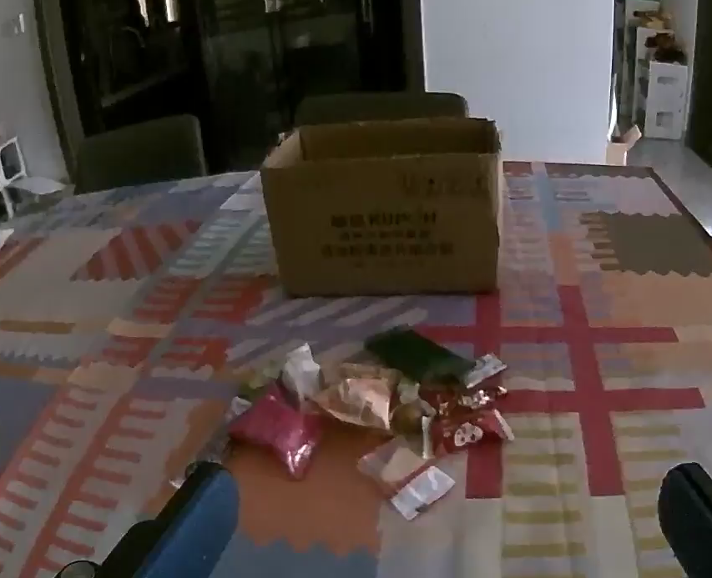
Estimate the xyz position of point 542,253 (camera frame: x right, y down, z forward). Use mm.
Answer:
(218, -43, 575)

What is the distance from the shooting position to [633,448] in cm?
32.3

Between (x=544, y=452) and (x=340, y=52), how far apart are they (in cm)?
160.9

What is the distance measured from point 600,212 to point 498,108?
99.8cm

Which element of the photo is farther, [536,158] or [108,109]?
[108,109]

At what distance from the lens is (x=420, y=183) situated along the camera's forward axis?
46.1 cm

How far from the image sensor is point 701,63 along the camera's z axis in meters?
2.69

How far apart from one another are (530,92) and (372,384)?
1398 millimetres

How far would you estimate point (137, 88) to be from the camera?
2.06 metres

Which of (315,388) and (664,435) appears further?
(315,388)

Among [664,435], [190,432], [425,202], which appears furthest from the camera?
[425,202]

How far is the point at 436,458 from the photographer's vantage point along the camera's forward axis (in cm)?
35.3

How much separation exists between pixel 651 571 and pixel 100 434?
45.3cm

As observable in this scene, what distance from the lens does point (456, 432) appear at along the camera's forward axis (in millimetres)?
349

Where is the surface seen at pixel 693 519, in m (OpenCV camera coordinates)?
(0.063, 0.044, 0.075)

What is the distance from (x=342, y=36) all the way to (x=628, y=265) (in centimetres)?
141.1

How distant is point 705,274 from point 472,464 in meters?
0.38

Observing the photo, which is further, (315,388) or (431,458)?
(315,388)

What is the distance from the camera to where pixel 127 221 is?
87.4cm

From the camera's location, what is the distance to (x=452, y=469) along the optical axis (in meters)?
0.34

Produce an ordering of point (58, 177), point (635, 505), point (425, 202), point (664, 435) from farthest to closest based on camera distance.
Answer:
point (58, 177) → point (425, 202) → point (664, 435) → point (635, 505)

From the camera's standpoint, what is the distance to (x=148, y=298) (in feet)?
2.02

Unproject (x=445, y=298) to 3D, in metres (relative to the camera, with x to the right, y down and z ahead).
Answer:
(0.091, 0.009, 0.522)
